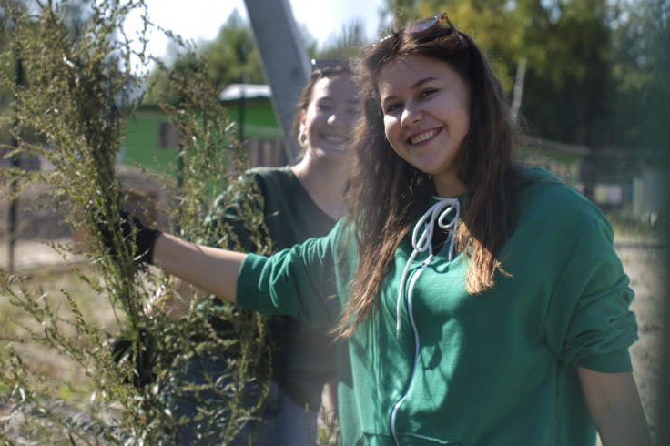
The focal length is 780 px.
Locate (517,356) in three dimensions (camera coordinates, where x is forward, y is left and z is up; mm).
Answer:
(1469, -345, -251)

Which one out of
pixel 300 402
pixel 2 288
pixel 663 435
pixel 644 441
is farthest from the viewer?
pixel 300 402

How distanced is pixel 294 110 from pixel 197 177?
1042 millimetres

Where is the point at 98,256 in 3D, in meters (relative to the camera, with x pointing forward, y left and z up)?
(1.94, 0.58, -0.08)

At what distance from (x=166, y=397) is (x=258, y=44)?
157cm

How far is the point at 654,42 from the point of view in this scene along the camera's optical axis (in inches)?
31.5

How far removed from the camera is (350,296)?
6.02ft

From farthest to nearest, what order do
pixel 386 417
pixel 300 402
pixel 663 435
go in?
pixel 300 402 > pixel 386 417 > pixel 663 435

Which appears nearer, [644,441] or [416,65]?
[644,441]

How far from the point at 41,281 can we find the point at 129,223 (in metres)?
2.81

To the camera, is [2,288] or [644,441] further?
[2,288]

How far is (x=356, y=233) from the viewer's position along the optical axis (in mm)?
1855

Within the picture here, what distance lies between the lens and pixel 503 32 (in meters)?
10.4

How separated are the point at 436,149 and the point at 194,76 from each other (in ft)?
2.69

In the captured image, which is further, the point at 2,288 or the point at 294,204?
the point at 294,204

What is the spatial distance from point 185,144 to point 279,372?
719mm

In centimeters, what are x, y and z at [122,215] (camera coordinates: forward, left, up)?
(199, 54, 2)

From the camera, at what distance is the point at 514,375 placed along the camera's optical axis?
4.83 ft

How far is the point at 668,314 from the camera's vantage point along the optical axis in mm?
744

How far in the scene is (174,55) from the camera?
2.25 meters

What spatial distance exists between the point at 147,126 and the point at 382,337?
3299 millimetres

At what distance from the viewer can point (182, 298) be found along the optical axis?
2.15 metres

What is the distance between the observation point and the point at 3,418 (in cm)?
216
